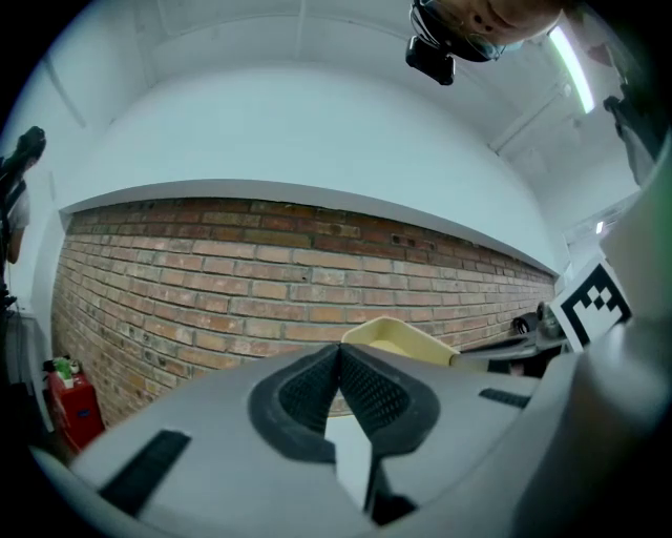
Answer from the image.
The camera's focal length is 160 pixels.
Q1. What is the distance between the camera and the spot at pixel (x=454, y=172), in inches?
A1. Around 24.5 inches.

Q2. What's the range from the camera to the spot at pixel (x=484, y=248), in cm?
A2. Roughly 73.0 centimetres from the viewpoint.

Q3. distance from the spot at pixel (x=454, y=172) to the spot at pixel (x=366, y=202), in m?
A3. I'd say 0.589 metres.

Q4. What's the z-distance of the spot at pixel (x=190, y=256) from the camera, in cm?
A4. It's about 41.5 centimetres away.

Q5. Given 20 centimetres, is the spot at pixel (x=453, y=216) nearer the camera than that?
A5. No

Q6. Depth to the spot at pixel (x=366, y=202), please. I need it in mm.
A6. It's about 469 millimetres away.

